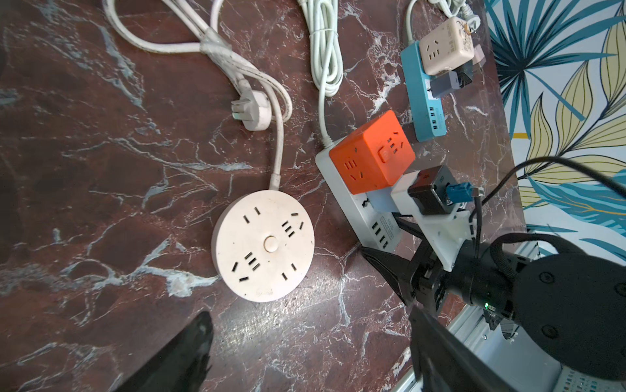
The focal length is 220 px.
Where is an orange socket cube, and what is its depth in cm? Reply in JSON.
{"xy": [372, 157], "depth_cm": 21.6}
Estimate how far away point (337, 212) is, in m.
0.297
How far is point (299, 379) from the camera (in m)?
0.249
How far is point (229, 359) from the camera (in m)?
0.213
